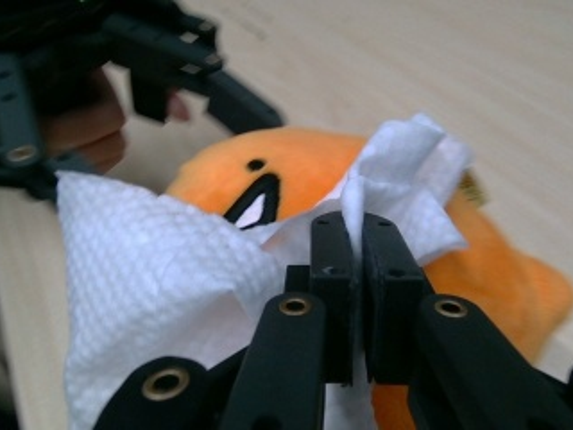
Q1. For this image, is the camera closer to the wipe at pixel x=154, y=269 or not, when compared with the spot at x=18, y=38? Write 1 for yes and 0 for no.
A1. 1

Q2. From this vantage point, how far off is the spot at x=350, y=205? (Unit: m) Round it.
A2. 0.10 metres.

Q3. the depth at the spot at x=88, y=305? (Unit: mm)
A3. 97 millimetres.

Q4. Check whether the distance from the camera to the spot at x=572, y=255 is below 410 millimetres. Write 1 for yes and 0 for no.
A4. 1

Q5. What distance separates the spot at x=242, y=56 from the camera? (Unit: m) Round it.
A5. 0.36 metres.

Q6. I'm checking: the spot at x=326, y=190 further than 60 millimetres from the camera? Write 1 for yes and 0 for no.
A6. 1

